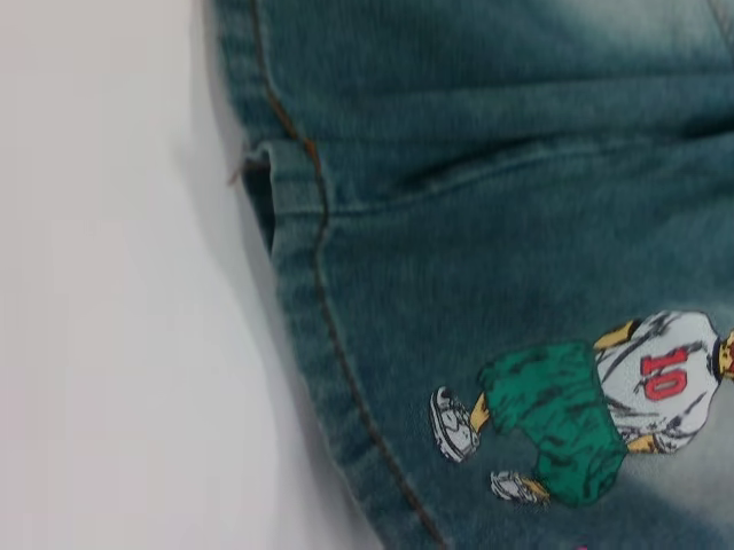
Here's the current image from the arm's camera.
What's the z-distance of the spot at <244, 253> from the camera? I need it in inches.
I'd estimate 8.1 inches.

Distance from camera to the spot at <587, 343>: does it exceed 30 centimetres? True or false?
false

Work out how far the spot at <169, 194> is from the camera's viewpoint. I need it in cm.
Around 19.8 centimetres.

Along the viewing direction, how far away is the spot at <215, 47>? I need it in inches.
The depth is 8.2 inches.

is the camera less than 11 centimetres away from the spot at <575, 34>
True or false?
false

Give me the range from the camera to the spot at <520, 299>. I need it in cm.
It's 23.1 centimetres away.

